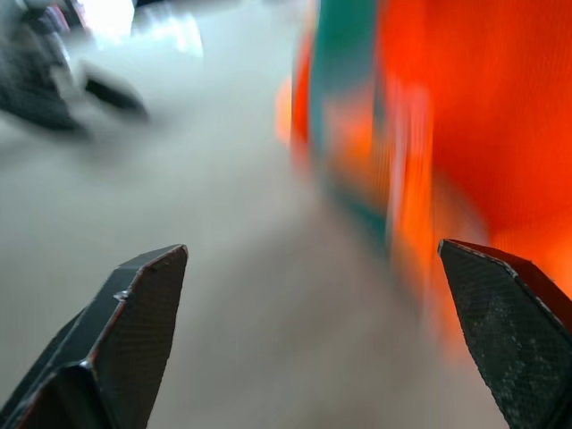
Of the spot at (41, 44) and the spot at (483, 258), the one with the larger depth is the spot at (41, 44).
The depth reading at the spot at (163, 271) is 8 cm.
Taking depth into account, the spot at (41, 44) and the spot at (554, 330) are 35 cm apart.
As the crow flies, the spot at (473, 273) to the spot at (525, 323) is 2 cm.
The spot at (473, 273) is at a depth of 8 cm.
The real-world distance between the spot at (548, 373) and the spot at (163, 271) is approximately 8 cm.
